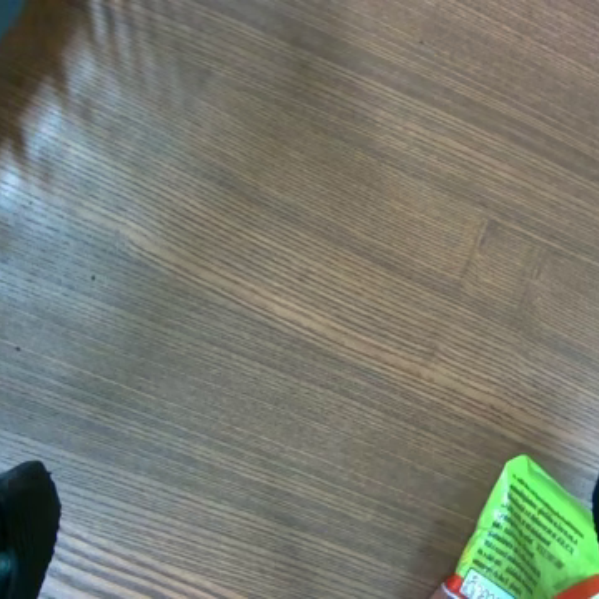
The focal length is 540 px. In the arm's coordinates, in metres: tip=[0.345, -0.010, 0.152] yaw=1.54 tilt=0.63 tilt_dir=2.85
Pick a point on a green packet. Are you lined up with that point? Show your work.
Green packet: pixel (533, 554)
Where the gripper would land if lowered vertically: (265, 422)
Gap right in the picture ~ 0.126 m
Gap up in the picture ~ -0.061 m
Picture right, in the arm's axes = (cos(yaw), sin(yaw)) = (cos(1.54), sin(1.54)) = (0.031, 1.000)
Picture up, in the arm's axes = (-sin(yaw), cos(yaw)) = (-1.000, 0.031)
Move = gap right * picture right + gap up * picture up = 0.126 * (0.031, 1.000) + (-0.061) * (-1.000, 0.031) = (0.065, 0.124) m
Target = tip + move = (0.345, -0.010) + (0.065, 0.124) = (0.410, 0.114) m
Length of the move = sqrt(0.065**2 + 0.124**2) = 0.140 m
Lined up (within 0.02 m)? 0.140 >= 0.02, so no
